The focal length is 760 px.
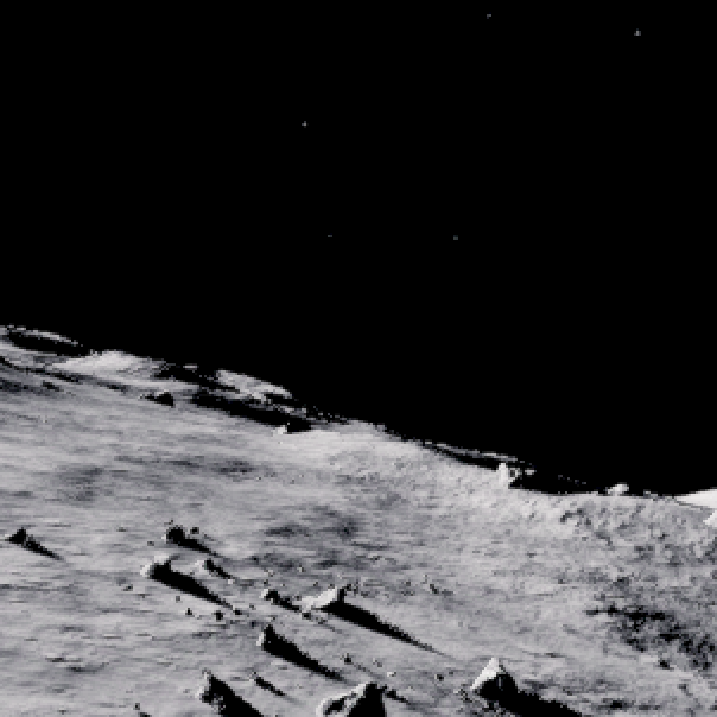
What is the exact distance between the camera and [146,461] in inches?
2433

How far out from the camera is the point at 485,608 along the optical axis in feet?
124

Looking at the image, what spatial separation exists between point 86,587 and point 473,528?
161ft

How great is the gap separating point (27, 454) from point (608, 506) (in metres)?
59.2

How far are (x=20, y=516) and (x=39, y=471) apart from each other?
46.2ft

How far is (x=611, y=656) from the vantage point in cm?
3508

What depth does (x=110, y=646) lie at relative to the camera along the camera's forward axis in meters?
16.9

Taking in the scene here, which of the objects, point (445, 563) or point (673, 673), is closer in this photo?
point (673, 673)

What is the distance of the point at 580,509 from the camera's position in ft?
266

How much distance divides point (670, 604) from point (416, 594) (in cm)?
2402

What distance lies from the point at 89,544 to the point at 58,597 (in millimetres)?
8705

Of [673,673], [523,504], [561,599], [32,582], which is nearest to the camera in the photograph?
[32,582]

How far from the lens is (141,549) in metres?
30.1

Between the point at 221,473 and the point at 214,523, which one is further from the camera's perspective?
the point at 221,473

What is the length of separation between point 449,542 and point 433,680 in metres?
34.3

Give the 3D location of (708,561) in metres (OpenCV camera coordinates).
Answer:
(28.94, 17.87, 69.11)

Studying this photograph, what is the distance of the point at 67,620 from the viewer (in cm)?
1793

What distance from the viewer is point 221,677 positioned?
57.1 ft

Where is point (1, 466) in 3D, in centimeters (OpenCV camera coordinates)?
(-2118, 655, 4165)

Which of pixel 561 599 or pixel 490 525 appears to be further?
pixel 490 525

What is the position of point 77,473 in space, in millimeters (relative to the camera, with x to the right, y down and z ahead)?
(-18302, 7658, 46344)

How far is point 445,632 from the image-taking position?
30.1 m

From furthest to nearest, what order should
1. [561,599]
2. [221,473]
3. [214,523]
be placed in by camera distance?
[221,473]
[561,599]
[214,523]
